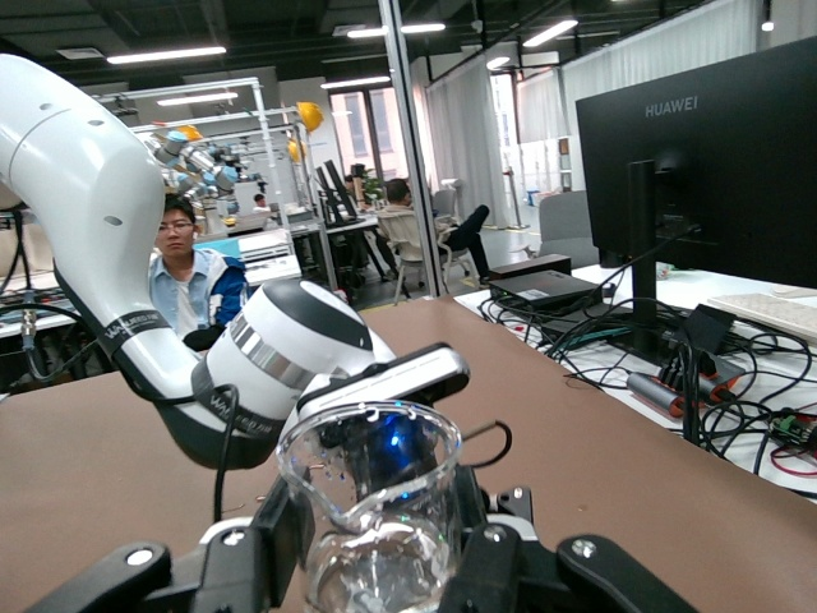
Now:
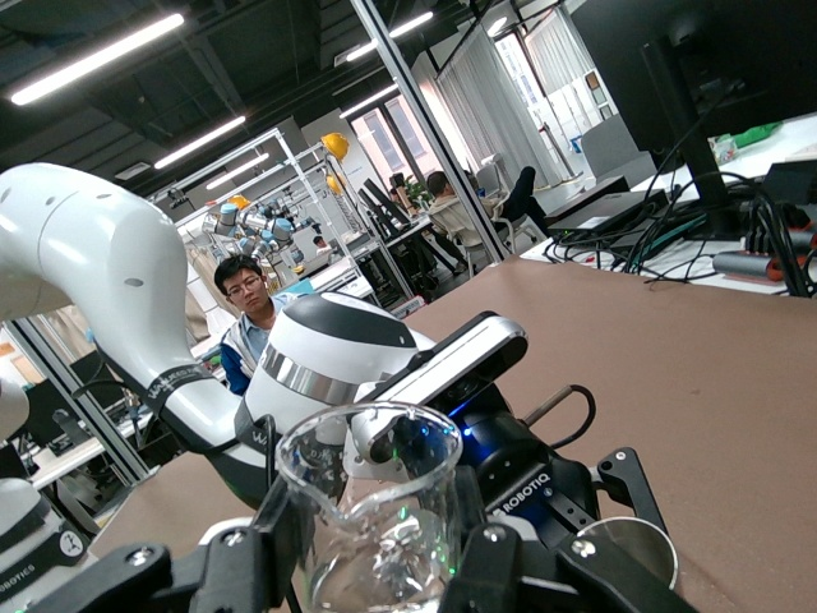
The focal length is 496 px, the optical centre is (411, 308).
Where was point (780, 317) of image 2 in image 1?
[669, 453]
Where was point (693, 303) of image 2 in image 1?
[600, 411]
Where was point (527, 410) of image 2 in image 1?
hidden
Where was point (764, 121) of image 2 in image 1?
[706, 269]
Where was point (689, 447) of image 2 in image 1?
hidden
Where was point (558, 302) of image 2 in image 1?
[481, 362]
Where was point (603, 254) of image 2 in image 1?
[533, 329]
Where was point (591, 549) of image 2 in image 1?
on the gripper
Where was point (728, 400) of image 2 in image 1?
[610, 525]
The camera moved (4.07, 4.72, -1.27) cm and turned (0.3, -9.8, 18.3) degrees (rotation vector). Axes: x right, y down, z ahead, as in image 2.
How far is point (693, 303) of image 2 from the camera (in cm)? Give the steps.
In image 1: (600, 411)
Lens distortion: small
With the camera's turn undone = (600, 411) rotated by (-0.3, 9.8, -18.3) degrees = (730, 338)
Parallax in x = 730 - 693 = 37 px
Pixels from centre = 730 - 411 = 319 px
Depth = (focal length × move right - pixels from centre × move ahead) / parallax = (496 × 4.07 - 319 × (-1.27)) / 37 = (2018.72 - (-405.13)) / 37 = 2423.85 / 37 = 65.5 cm
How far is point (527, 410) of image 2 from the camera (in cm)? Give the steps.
In image 1: hidden, so can't triangulate
Depth ≈ 62.5 cm
